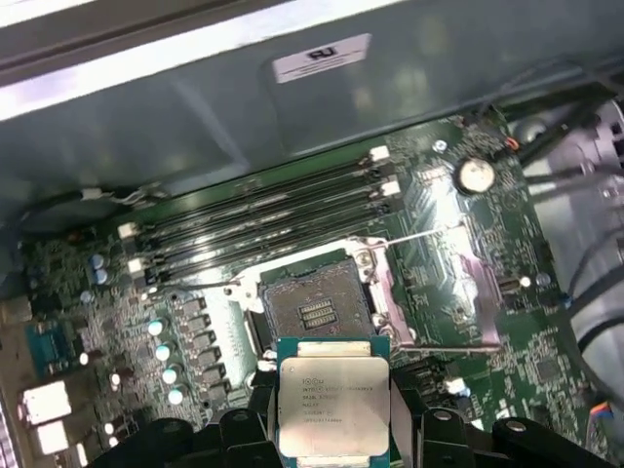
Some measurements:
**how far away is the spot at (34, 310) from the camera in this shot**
Roughly 0.209 metres

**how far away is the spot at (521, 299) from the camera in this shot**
Roughly 0.226 metres

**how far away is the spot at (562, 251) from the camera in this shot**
Roughly 0.244 metres

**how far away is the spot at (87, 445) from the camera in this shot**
Roughly 0.217 metres

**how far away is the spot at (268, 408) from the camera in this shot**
Roughly 0.126 metres

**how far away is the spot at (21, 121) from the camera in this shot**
Roughly 0.103 metres

